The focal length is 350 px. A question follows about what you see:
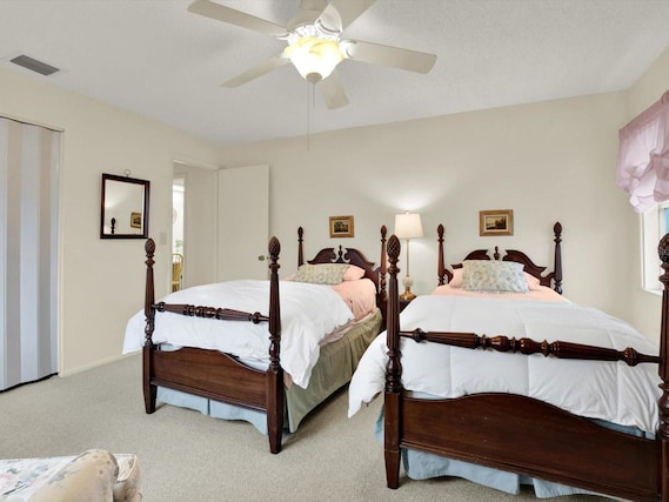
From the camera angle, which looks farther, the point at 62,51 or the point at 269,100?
the point at 269,100

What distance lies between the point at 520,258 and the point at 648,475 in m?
2.37

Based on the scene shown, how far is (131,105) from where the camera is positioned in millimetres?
3477

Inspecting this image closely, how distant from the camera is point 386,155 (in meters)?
4.05

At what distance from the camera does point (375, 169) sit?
4.10 metres

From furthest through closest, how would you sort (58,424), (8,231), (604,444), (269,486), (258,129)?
(258,129) → (8,231) → (58,424) → (269,486) → (604,444)

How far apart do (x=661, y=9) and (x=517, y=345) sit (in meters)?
2.23

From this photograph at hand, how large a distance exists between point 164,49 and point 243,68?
1.92 feet

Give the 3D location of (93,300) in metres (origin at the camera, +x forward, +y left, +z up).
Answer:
(3.35, 2.36, -0.48)

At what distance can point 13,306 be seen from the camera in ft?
9.24

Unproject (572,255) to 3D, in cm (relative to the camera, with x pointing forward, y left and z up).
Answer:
(338, -225, -4)

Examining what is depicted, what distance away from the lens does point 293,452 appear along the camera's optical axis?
79.0 inches

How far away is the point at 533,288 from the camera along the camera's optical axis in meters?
3.19

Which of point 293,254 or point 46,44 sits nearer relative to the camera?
point 46,44

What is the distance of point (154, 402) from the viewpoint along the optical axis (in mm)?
2444

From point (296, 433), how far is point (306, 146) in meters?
3.34

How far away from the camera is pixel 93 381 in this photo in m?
2.99

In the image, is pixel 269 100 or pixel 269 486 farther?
pixel 269 100

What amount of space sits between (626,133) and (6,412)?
204 inches

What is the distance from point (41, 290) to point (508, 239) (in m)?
4.39

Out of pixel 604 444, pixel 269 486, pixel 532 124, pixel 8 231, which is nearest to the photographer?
pixel 604 444

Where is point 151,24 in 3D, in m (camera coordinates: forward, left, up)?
(2.19, 1.17, 1.45)

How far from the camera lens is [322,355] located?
2522mm
